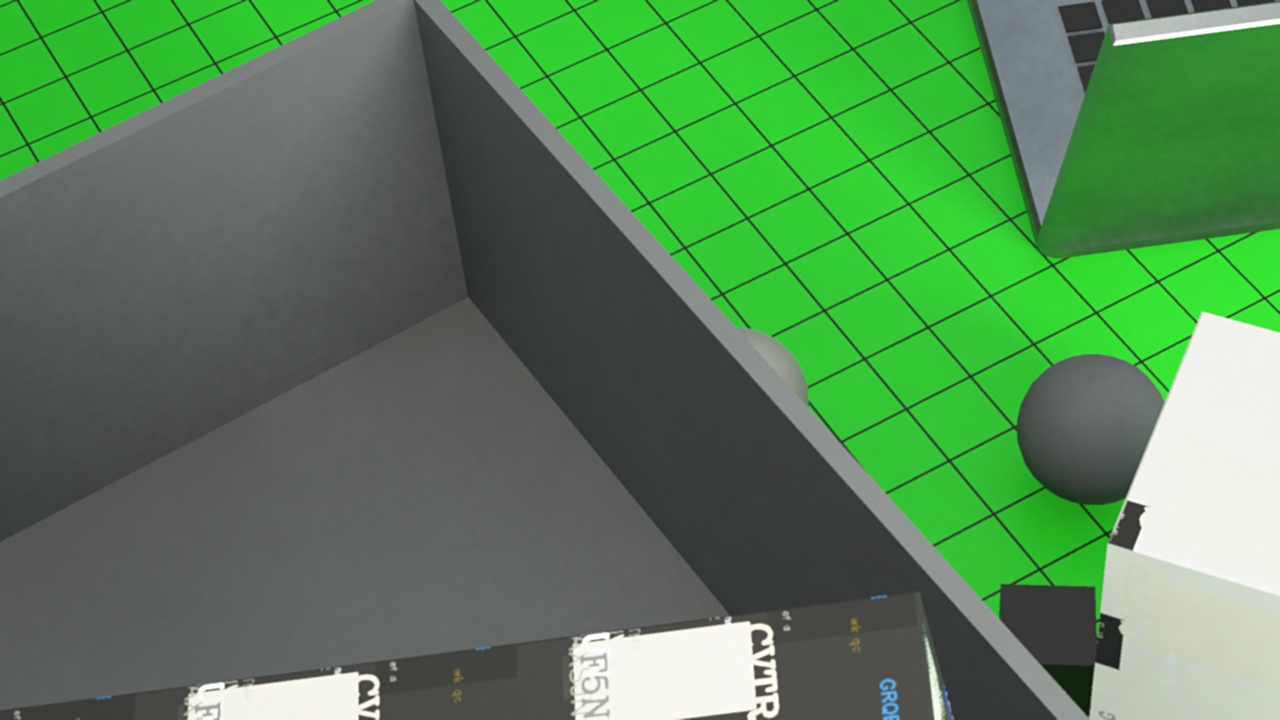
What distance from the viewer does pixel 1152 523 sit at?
82.1cm

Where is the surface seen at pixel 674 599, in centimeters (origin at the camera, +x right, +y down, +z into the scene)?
(1.3, 8.9, 101.9)

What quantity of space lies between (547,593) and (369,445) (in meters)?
0.103

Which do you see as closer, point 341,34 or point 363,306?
point 341,34

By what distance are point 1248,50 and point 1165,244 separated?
19.0 centimetres

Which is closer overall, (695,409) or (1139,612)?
(1139,612)

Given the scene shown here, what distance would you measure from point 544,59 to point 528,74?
11 mm

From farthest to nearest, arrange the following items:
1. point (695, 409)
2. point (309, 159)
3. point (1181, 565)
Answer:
point (309, 159), point (695, 409), point (1181, 565)

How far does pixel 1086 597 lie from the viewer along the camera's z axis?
38.20 inches

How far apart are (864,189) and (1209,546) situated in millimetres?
365

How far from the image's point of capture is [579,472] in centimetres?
106.0

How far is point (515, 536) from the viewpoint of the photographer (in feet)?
3.421

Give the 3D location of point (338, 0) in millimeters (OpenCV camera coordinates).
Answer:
(-137, -164, 1245)

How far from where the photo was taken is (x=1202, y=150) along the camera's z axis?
1.019 m

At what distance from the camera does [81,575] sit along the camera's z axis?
41.17 inches

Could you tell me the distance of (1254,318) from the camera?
108.9 cm

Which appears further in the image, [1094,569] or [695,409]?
[1094,569]

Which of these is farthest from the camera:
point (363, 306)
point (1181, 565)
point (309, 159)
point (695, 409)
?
point (363, 306)

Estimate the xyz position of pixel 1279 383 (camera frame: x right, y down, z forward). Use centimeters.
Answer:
(19.9, 0.7, 85.1)

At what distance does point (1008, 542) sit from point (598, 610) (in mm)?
157

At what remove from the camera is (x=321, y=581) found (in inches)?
40.79

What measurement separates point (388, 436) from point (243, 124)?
0.154 meters

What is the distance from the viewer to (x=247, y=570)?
1042 millimetres
